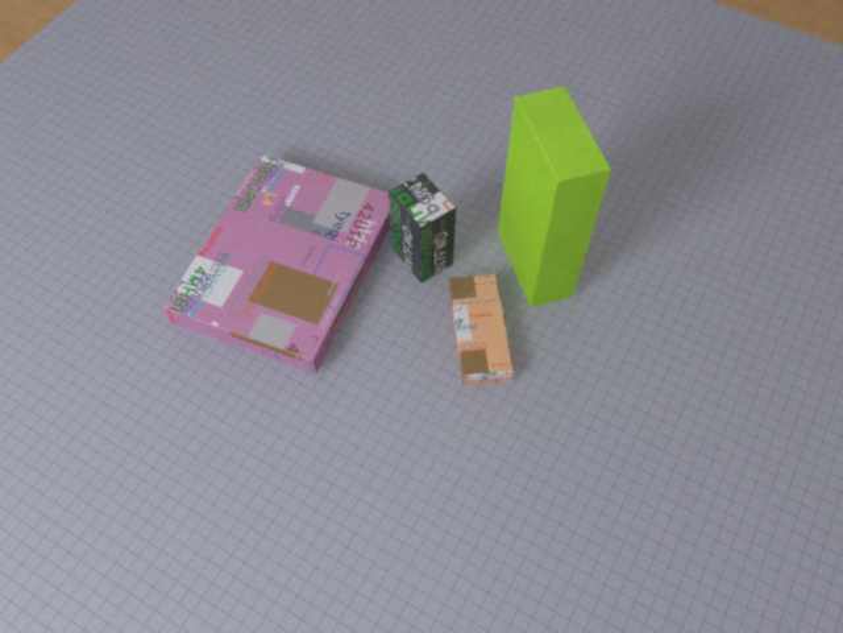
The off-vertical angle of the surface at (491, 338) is 90 degrees.
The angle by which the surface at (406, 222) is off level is 89 degrees.
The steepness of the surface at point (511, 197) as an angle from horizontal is 90 degrees.
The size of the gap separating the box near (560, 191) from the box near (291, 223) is 86 millimeters.
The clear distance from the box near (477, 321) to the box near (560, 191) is 19 millimeters.
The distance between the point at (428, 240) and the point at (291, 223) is 121 millimeters.
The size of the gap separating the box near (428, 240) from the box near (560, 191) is 45 millimeters.
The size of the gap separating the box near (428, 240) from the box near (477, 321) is 16 millimeters.
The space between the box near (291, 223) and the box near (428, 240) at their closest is 9 millimeters.
